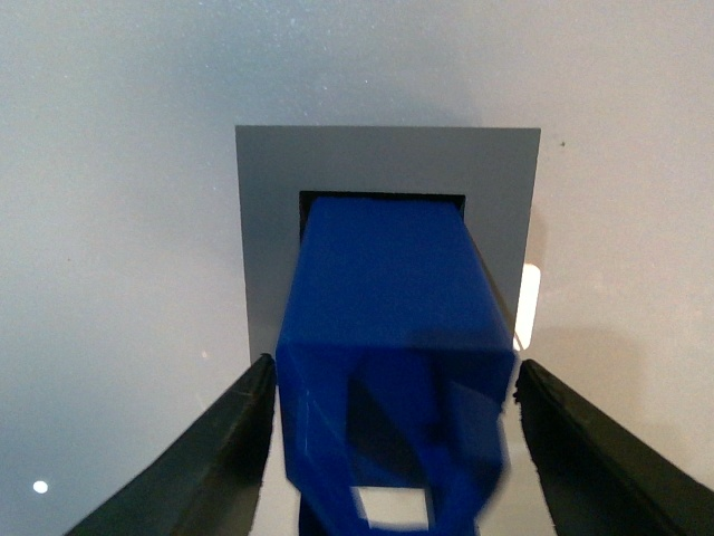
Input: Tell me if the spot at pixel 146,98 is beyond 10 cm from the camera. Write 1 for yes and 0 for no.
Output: 1
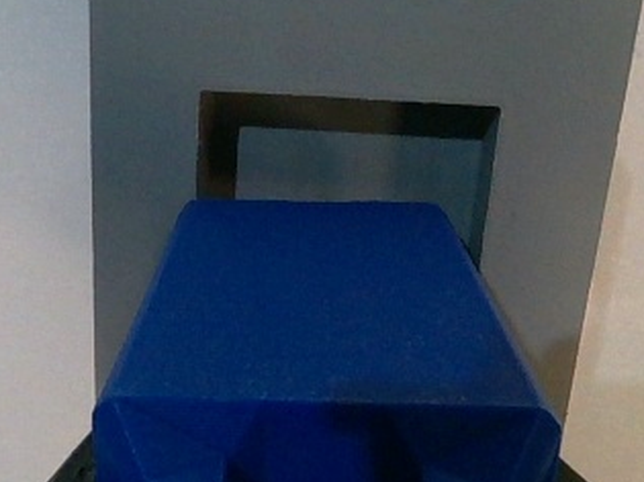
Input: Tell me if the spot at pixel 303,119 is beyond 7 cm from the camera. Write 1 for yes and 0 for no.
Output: 1
